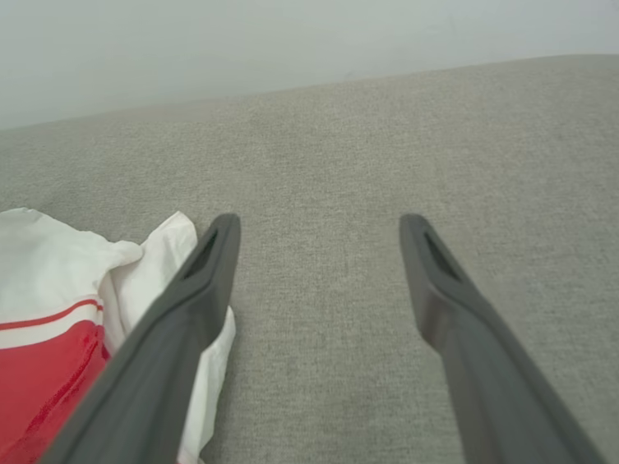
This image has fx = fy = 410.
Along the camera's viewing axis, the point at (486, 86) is 0.349 m out.
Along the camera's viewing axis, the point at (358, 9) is 0.510 m out.
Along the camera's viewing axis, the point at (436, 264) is 0.092 m out.
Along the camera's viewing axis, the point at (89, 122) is 0.424 m out.
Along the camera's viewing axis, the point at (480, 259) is 0.226 m out.
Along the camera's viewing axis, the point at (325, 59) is 0.565 m out.
